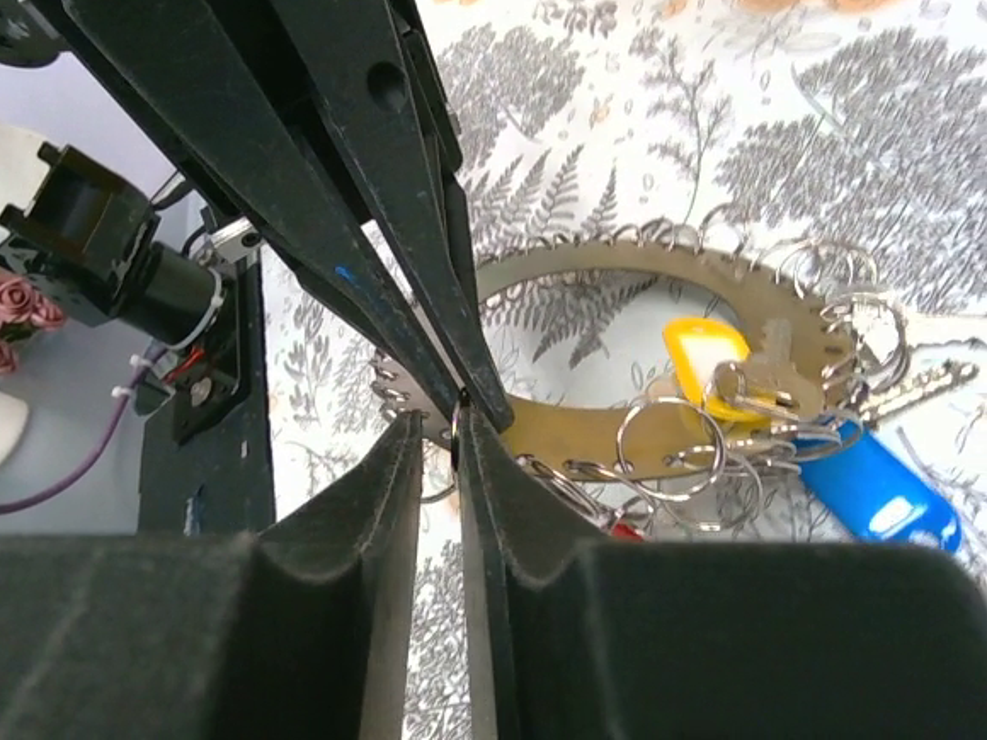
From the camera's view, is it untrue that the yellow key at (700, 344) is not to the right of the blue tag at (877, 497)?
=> no
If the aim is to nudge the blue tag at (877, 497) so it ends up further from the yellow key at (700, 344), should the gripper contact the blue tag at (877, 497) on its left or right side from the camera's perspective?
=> left
